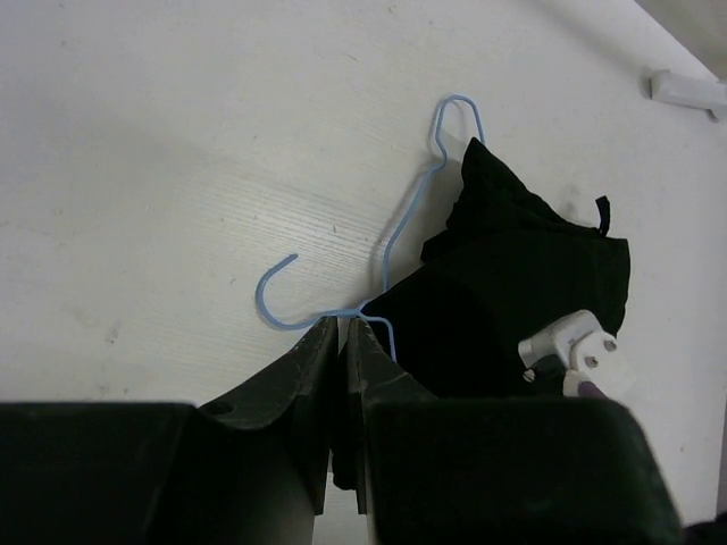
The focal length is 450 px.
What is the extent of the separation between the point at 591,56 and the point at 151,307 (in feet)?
1.80

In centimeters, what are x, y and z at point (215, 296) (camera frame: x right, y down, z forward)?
(-10.8, 1.3, 31.7)

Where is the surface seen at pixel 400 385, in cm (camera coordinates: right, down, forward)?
(0.7, 2.1, 8.7)

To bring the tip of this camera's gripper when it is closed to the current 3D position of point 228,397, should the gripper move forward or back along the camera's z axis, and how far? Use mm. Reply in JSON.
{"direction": "back", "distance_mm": 69}

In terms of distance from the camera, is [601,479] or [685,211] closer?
[601,479]

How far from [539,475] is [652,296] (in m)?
0.65

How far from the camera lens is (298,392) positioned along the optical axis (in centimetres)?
8.4

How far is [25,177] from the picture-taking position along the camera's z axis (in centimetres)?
26.7

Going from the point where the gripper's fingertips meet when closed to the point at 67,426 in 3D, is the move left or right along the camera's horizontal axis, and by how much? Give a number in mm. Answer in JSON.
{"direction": "left", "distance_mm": 16}

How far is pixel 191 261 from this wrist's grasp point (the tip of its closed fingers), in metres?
0.20

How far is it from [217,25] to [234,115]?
0.216ft

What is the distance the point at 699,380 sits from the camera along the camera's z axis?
62.4 cm

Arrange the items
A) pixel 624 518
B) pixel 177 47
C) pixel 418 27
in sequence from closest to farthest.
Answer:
1. pixel 624 518
2. pixel 177 47
3. pixel 418 27

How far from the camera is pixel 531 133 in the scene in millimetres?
473

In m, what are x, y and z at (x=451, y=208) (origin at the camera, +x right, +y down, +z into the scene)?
(0.080, -0.067, 0.419)

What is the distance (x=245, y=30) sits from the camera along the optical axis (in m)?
0.33

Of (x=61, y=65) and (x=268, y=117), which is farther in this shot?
(x=268, y=117)

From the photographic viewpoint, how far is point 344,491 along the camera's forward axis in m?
0.36

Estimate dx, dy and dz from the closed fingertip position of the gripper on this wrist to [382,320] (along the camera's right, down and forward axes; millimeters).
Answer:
(18, 17, 200)

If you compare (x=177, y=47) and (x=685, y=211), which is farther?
(x=685, y=211)

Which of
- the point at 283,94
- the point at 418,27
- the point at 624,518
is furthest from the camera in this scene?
the point at 418,27

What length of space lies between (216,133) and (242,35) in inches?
3.12

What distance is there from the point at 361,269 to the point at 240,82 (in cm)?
17.1

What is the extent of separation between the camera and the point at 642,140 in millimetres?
571

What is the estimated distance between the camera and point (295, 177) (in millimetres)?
347

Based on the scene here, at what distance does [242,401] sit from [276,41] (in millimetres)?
339

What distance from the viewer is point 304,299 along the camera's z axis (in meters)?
0.35
